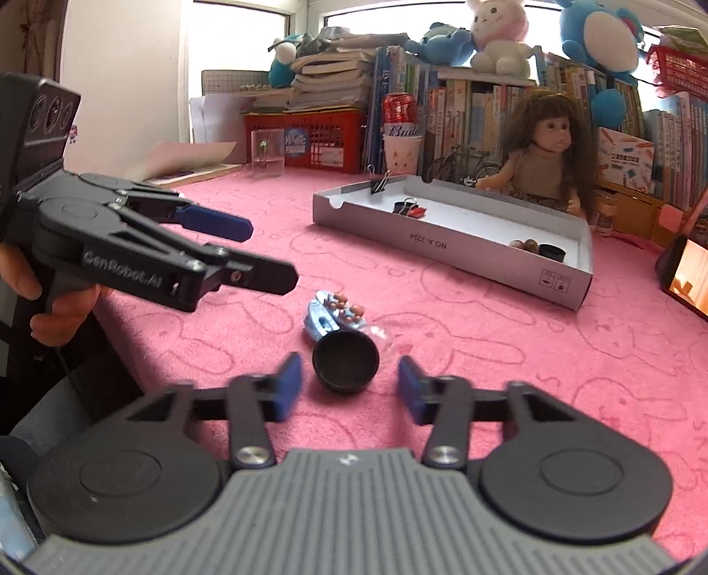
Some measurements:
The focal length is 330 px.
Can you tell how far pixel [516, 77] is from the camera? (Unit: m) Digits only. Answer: 0.485
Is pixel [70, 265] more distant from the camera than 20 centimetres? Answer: no
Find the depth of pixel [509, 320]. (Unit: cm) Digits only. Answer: 22.2
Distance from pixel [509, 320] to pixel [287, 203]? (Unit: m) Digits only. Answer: 0.357
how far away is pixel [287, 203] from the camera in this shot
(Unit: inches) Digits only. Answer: 18.6
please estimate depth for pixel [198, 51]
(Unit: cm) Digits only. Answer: 66.0
